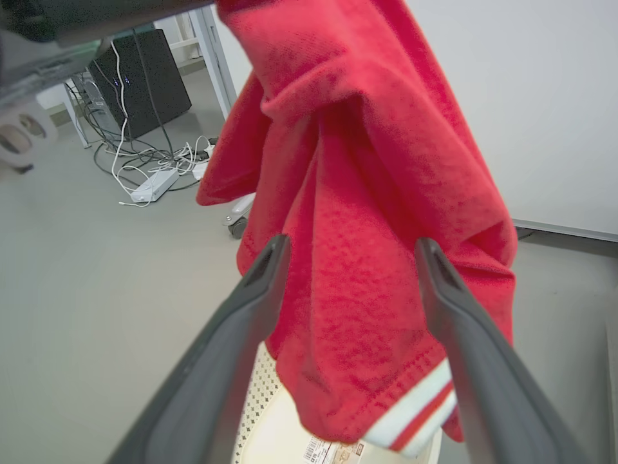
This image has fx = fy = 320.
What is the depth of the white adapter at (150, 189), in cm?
126.1
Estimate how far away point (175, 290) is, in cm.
77.5
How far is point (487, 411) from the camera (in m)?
0.057
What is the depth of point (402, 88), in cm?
10.3
